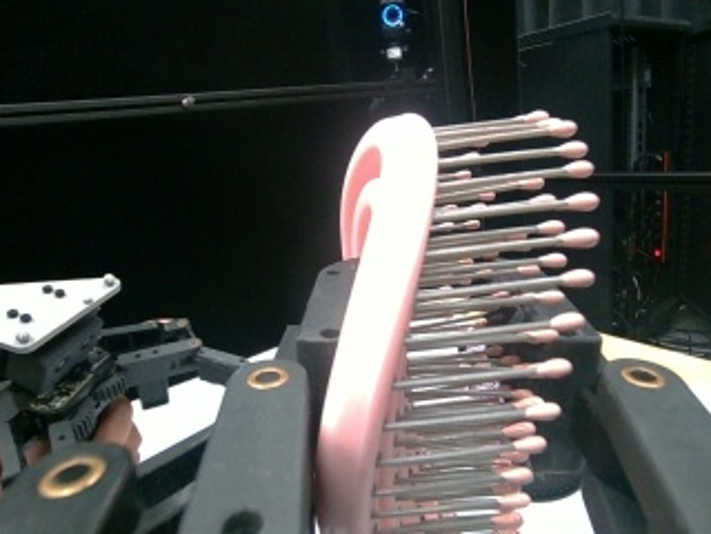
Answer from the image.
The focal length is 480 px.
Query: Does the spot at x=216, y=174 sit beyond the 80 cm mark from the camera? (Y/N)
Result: Y
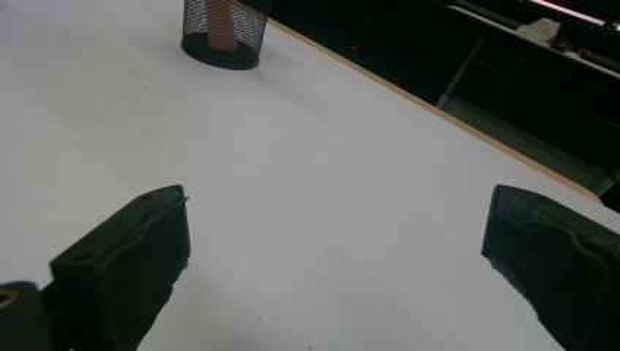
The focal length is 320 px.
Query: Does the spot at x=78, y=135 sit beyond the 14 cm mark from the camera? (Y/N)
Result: Y
